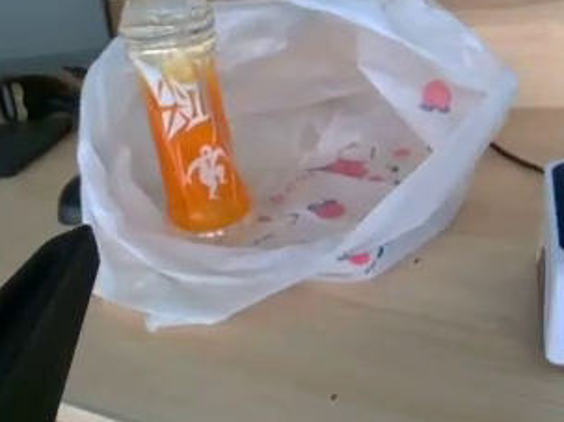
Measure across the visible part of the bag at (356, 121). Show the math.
True span ~ 31.8 cm
Opposite edges: (83, 200), (514, 77)
Span in pixels = sqrt((514 - 83)**2 + (200 - 77)**2) = 448 px
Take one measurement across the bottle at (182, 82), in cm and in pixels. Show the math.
True span ~ 5.3 cm
Opposite edges: (143, 91), (216, 76)
Span in pixels = sqrt((216 - 143)**2 + (91 - 76)**2) = 75 px
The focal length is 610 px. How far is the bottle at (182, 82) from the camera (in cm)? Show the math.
Depth = focal length * true span / span in pixels = 610 * 5.3 / 75 = 43.1 cm
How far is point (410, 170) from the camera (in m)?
0.550
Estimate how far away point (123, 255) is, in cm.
42.8
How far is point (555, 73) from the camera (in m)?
0.622
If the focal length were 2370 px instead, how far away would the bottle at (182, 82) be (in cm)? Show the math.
Depth = focal length * true span / span in pixels = 2370 * 5.3 / 75 = 167.5 cm
